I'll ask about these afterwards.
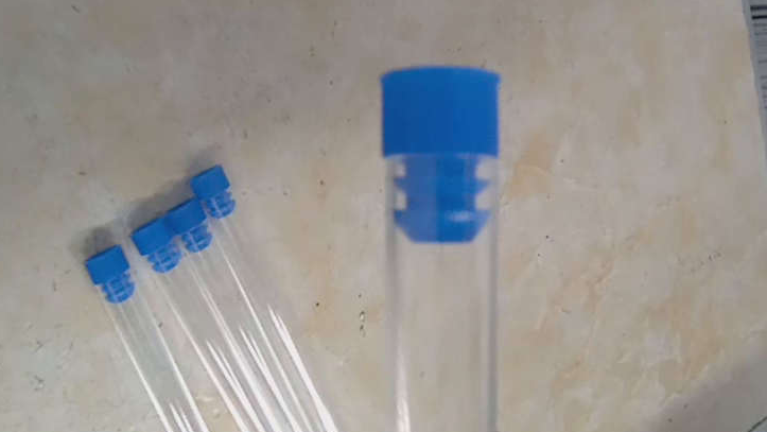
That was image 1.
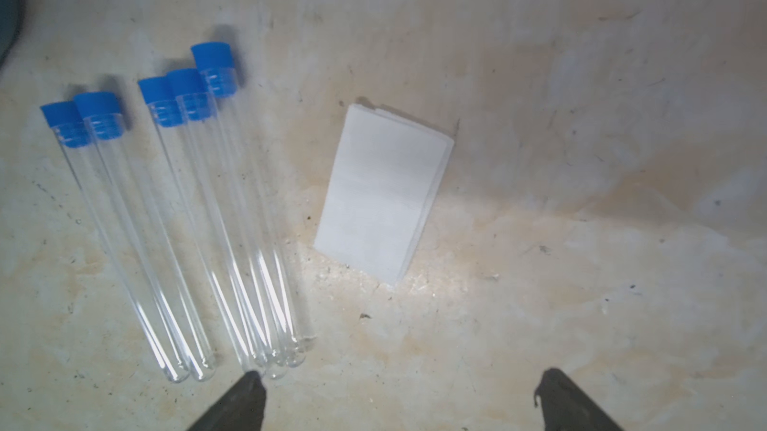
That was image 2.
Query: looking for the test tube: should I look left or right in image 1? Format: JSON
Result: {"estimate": "left"}
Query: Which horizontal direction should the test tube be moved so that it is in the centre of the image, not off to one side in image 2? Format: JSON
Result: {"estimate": "right"}
